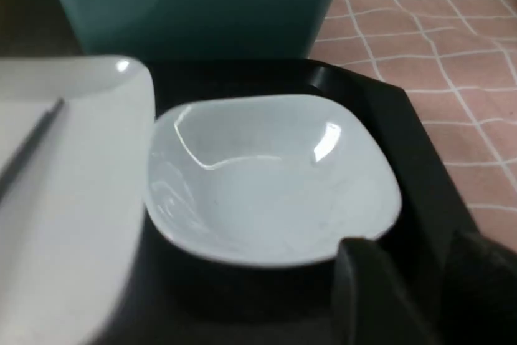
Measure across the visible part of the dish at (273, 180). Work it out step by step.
Physical size ≈ 13.8 cm
Opposite edges: (149, 190), (393, 173)
Size in the image = √((393 - 149)² + (190 - 173)²) = 245 px
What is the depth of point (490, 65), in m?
0.463
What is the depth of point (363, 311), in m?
0.086
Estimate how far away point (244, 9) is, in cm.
40.7
